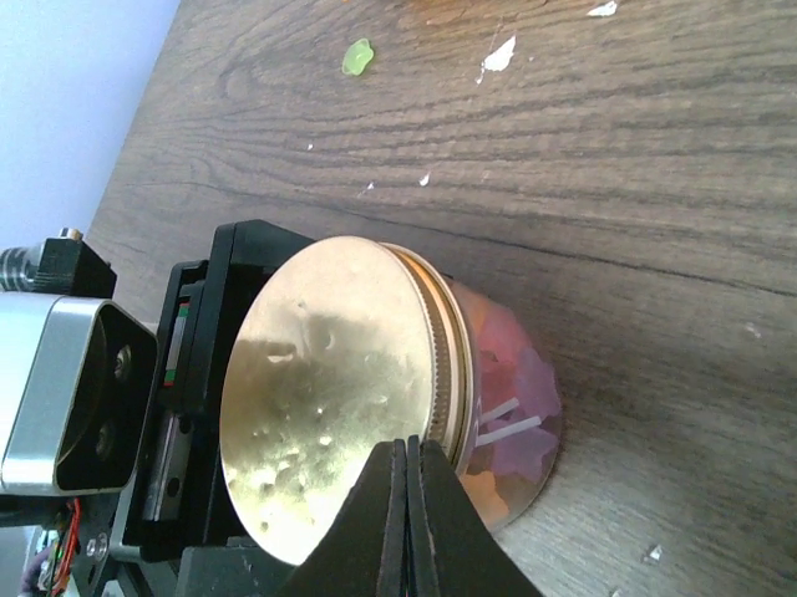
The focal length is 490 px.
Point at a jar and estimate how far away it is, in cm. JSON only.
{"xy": [364, 348], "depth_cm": 12.7}
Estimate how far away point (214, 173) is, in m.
0.361
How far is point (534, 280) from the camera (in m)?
0.164
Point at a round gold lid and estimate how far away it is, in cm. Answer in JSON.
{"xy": [336, 367], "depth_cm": 13.1}
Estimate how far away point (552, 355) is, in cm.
15.3
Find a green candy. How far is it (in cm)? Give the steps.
Location: (358, 56)
Edges: (345, 73), (369, 42)
Size in pixels = sqrt((369 - 345)^2 + (73 - 42)^2) = 39 px
Physical size: about 2.2 cm
Distance = focal length * physical size / size in pixels = 490 * 2.2 / 39 = 27.6 cm
